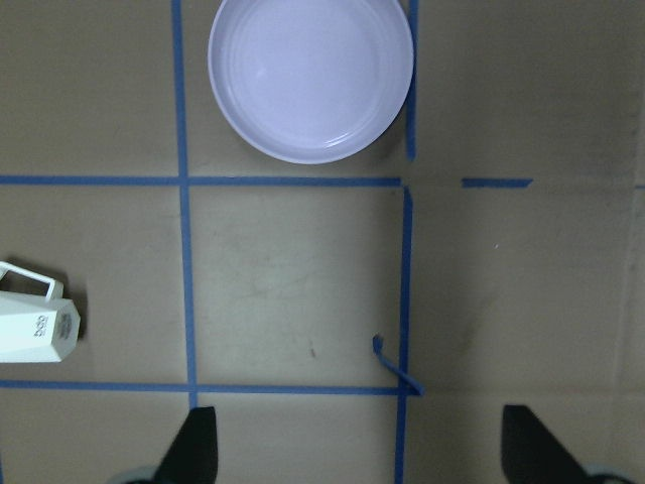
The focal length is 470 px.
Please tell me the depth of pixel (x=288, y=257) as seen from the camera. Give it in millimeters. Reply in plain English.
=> Its depth is about 511 mm.
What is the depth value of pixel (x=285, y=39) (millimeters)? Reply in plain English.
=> Its depth is about 472 mm.
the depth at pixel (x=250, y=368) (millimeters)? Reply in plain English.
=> Roughly 532 mm from the viewpoint.
